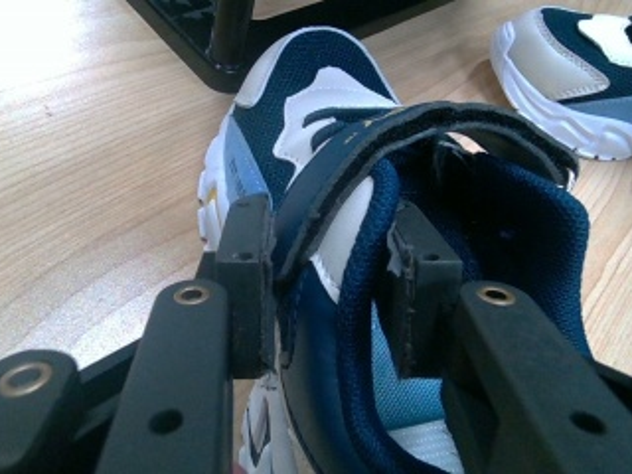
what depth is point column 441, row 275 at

around 7.6 cm

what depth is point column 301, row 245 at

around 8.3 cm

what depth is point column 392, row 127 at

around 8.7 cm

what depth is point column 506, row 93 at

around 27.0 cm

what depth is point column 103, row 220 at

around 16.2 cm

